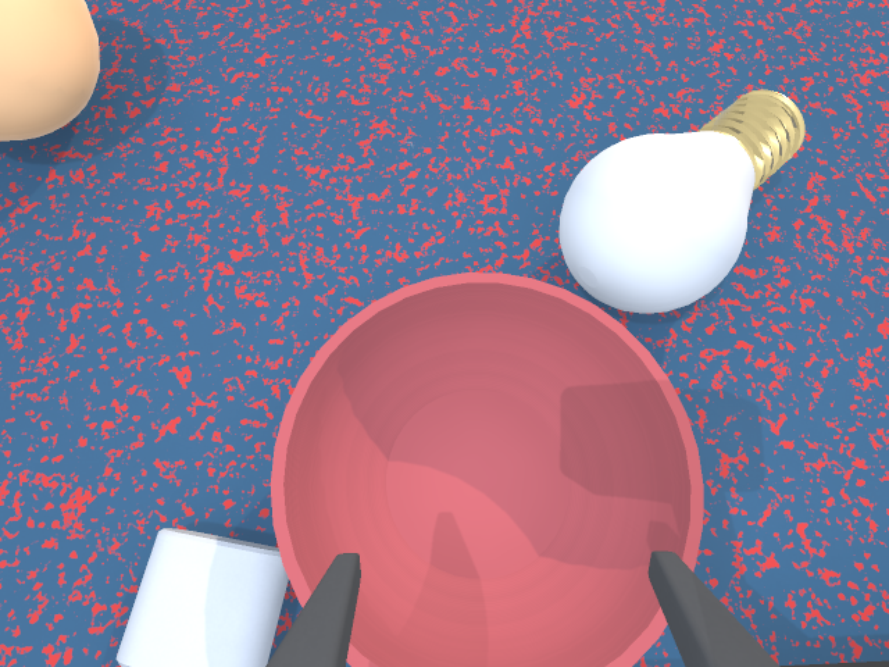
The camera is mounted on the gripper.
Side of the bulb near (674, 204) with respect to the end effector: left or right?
I'm going with right.
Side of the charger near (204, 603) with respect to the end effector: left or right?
I'm going with left.
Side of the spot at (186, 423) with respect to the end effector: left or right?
I'm going with left.
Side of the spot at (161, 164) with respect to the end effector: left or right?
I'm going with left.
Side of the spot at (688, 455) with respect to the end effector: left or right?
I'm going with right.
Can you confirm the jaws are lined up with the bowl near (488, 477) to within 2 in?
Yes
